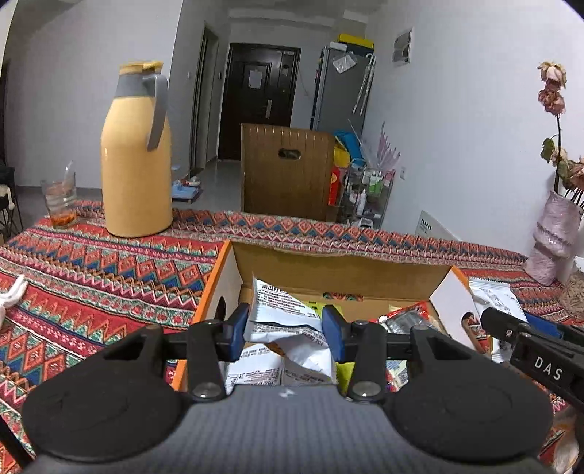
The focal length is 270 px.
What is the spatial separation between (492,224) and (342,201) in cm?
126.9

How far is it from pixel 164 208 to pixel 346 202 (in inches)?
68.72

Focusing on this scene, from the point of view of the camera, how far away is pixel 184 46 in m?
2.109

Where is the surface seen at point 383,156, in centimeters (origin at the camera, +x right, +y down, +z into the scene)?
(81.0, -73.6, 212.0)

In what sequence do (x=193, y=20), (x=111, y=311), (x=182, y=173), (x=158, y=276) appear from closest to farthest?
(x=111, y=311), (x=158, y=276), (x=193, y=20), (x=182, y=173)

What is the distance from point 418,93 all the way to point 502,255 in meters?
1.428

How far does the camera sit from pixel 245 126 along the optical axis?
976mm

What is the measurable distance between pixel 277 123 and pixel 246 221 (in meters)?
4.304

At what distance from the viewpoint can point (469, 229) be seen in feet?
3.406

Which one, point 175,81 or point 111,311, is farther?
point 175,81

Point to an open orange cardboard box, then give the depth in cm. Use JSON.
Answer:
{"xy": [343, 270], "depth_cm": 35.6}

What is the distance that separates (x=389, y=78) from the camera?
199.1 cm

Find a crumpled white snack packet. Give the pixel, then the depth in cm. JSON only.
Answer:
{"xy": [281, 314], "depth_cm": 14.4}

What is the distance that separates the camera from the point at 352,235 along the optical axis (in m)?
0.564

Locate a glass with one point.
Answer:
(58, 199)

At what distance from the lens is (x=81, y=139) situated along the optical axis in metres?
2.171

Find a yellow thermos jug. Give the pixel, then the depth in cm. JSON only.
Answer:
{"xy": [136, 153], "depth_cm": 37.5}

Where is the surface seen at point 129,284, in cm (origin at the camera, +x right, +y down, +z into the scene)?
(-21.6, 5.6, 32.6)

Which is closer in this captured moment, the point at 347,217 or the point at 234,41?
the point at 347,217

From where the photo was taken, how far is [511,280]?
0.481 meters

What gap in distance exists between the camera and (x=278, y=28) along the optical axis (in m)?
3.468
